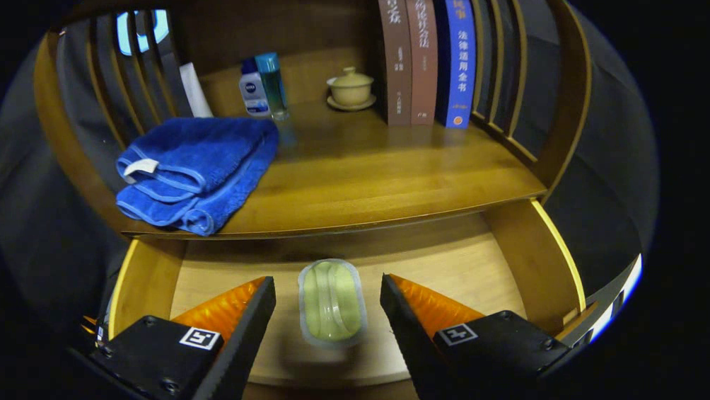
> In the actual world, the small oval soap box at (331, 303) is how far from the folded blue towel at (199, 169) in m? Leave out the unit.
0.209
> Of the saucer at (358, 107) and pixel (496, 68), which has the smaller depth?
pixel (496, 68)
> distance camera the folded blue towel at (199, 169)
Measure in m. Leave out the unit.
0.177
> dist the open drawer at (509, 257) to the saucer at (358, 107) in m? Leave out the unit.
0.356
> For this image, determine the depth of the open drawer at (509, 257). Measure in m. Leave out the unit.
0.265
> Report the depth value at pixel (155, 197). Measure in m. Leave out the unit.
0.169
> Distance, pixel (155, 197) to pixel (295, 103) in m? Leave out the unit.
0.358
